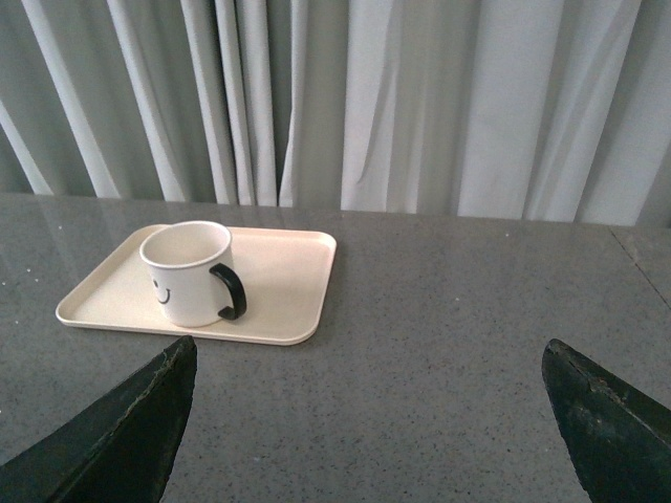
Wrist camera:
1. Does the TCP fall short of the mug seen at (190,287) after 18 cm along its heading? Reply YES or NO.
YES
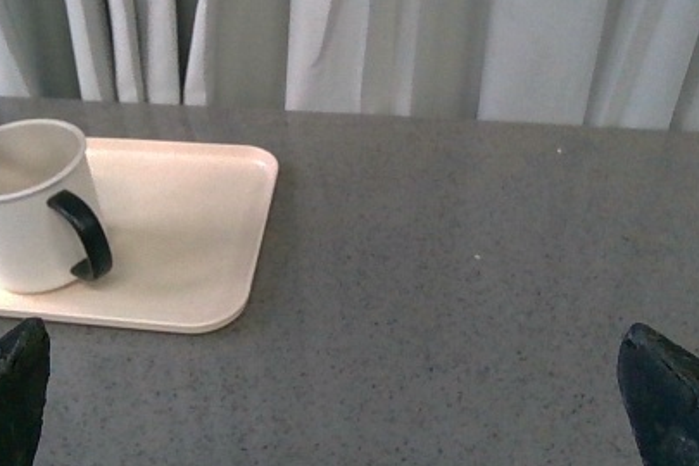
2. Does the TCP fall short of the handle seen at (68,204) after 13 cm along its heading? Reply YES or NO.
YES
